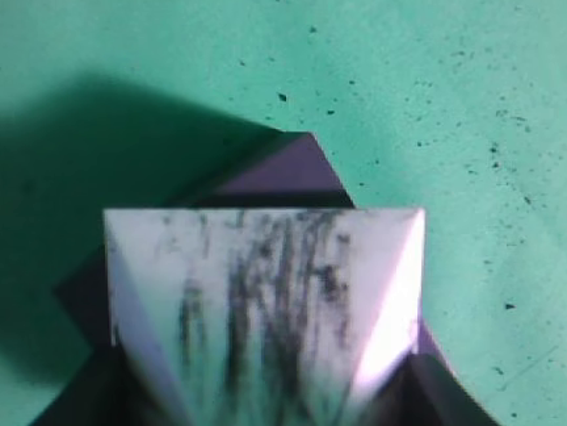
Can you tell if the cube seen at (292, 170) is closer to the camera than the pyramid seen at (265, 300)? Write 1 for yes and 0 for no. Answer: 0
